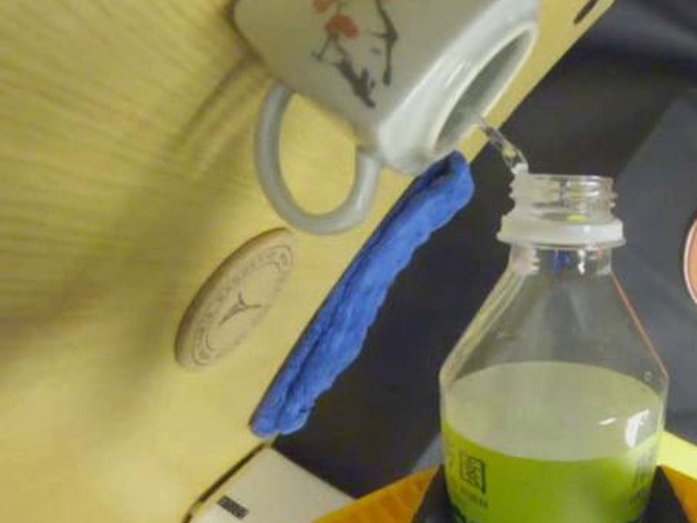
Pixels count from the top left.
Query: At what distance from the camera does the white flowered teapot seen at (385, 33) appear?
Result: 0.093 m
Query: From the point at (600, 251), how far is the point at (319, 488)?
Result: 0.582 m
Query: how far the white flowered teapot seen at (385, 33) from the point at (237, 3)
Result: 0.049 m
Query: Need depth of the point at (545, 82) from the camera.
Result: 0.702 m
